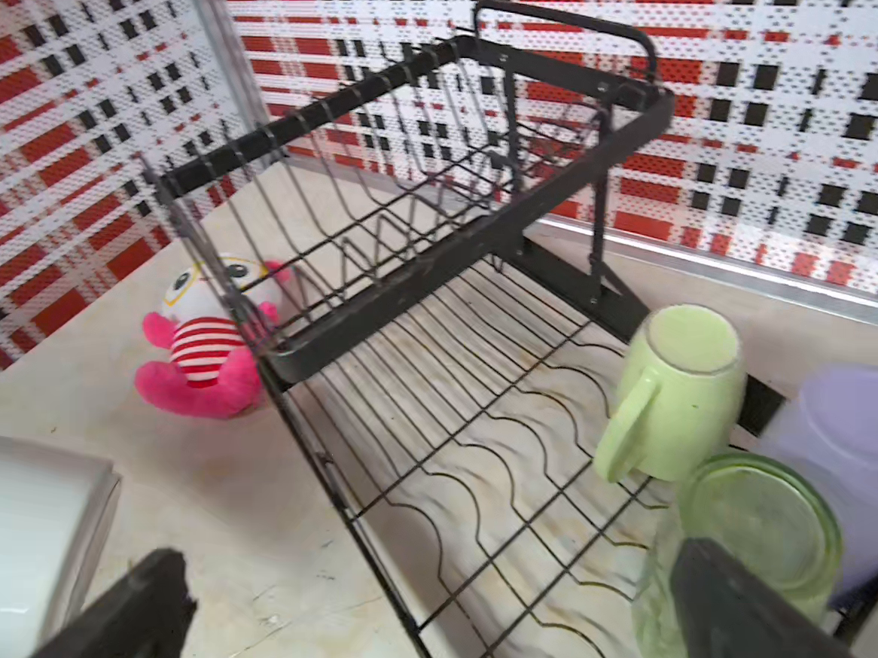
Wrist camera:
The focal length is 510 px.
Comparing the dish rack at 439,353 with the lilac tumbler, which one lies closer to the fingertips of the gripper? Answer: lilac tumbler
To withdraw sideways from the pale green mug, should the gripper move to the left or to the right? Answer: left
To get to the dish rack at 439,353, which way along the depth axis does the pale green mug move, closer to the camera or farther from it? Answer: farther
